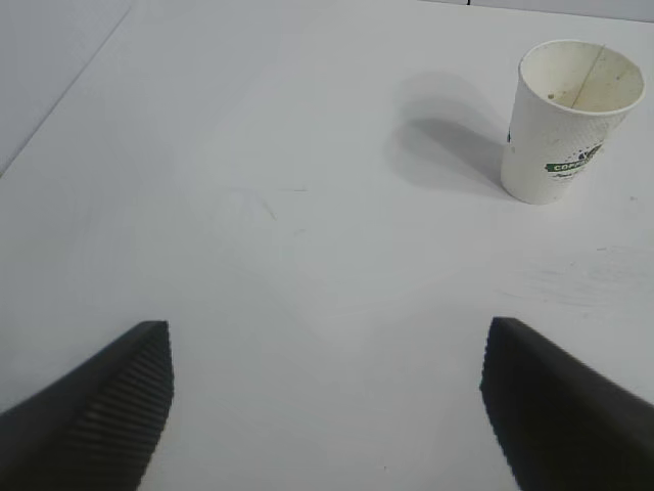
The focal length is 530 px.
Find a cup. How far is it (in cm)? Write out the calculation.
Pixel: (579, 87)
Endpoints: (518, 84), (598, 150)
Span in the image = sqrt((598 - 518)^2 + (150 - 84)^2) = 104 px
Physical span: about 8.0 cm
Depth = focal length * physical span / span in the image = 530 * 8.0 / 104 = 40.8 cm
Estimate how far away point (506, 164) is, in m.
0.47
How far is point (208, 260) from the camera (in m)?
0.44
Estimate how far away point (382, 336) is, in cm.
39.7
